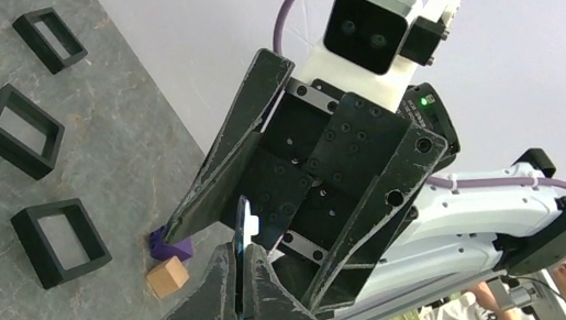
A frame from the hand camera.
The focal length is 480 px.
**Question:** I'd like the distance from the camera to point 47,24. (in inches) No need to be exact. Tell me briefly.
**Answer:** Maybe 22 inches.

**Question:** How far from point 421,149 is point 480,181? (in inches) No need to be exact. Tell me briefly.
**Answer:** Best guess: 9 inches.

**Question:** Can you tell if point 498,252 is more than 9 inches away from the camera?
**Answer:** yes

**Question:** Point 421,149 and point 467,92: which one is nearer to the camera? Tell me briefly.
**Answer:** It looks like point 421,149 is nearer.

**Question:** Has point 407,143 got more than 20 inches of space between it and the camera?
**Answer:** no

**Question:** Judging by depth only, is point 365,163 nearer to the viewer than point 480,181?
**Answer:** yes

